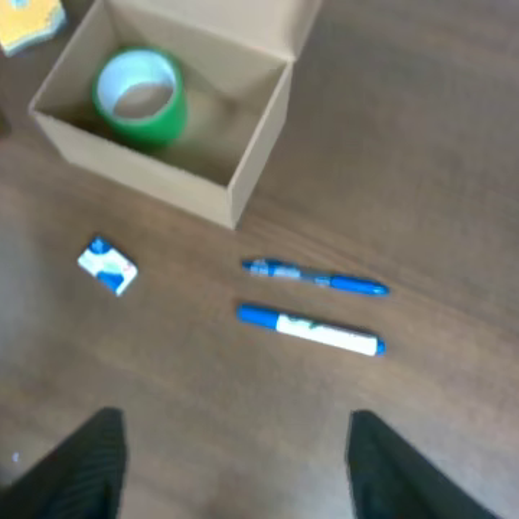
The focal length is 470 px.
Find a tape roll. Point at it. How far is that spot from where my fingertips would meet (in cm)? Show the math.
Where the fingertips would meet: pixel (237, 430), depth ≈ 9.5 cm
Tape roll: pixel (137, 91), depth ≈ 51.0 cm
Ahead = object depth − fingertip depth = 51.0 − 9.5 = 41.5 cm
Right of the fingertips ≈ -10.9 cm
Down from the fingertips ≈ -21.7 cm
Total distance = √(ahead² + right² + down²) = √(41.5² + (-10.9)² + (-21.7)²) = 48.1 cm
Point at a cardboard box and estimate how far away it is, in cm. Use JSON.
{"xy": [234, 41], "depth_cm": 41.3}
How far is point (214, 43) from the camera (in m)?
0.426
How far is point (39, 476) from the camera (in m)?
0.065
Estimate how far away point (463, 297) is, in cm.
45.2
